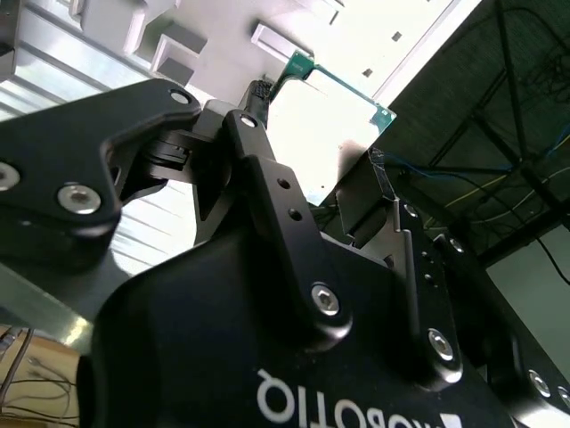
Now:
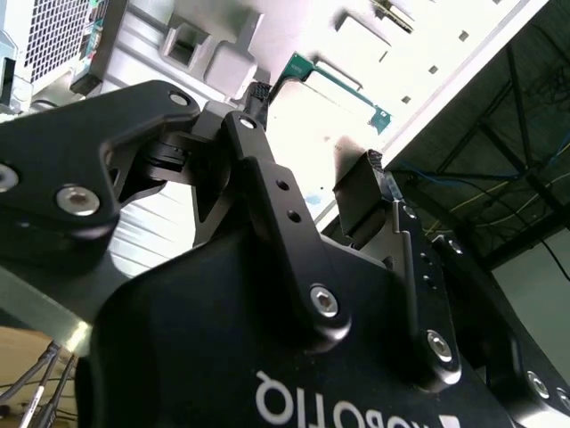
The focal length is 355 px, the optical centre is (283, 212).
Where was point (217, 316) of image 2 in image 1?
on the gripper
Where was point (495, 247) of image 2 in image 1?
[491, 245]
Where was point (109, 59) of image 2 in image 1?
[19, 23]
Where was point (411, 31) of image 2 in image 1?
out of view
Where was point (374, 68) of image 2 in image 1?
[329, 35]
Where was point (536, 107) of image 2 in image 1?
[533, 98]
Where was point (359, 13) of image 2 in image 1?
out of view
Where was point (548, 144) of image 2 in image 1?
[545, 137]
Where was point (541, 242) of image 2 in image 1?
[537, 240]
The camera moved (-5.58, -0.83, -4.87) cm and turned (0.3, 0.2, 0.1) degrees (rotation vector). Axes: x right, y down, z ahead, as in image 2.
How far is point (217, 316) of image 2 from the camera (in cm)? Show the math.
Same point in image 1: it moves with the camera, so can't triangulate
Depth by eye: about 6.5 cm
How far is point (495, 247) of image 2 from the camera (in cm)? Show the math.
Same point in image 1: (491, 245)
Lens distortion: small
Corrected for the turn = (491, 245) rotated by (-0.3, -0.2, -0.1) degrees = (490, 246)
Parallax in x = 490 - 495 = -5 px, too small to triangulate
Depth by eye: about 167.6 cm
